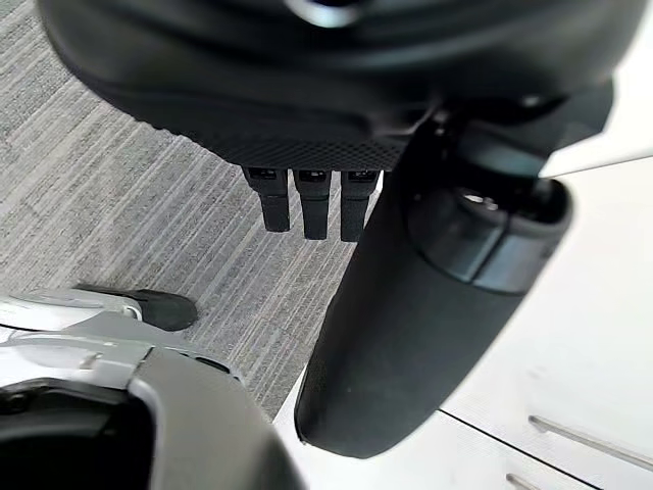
pixel (266, 387) z distance from camera ... 25 inches
larger camera distance pixel (373, 404) or pixel (217, 385) ... pixel (217, 385)
pixel (98, 232) distance from viewpoint ... 20 inches
deeper of pixel (47, 240) and pixel (221, 155) ... pixel (47, 240)
pixel (47, 240) to pixel (266, 387) straight line ... 18 inches
pixel (293, 279) z-depth ... 27 inches
